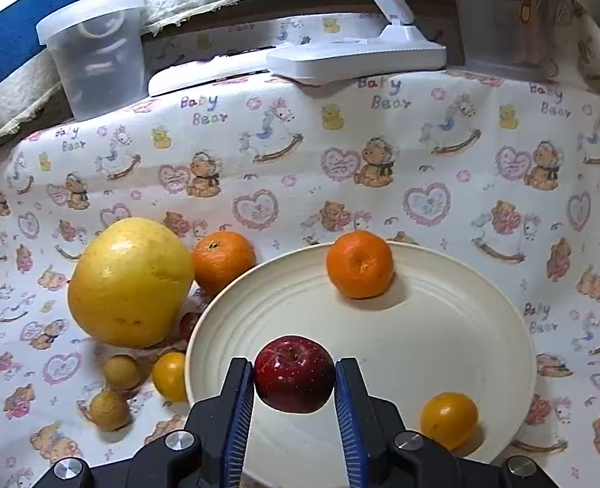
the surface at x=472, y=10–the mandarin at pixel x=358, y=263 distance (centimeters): 22.1
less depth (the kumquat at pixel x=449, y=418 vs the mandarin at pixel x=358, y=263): kumquat
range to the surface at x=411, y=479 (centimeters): 6.6
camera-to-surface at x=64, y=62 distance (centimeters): 25.6
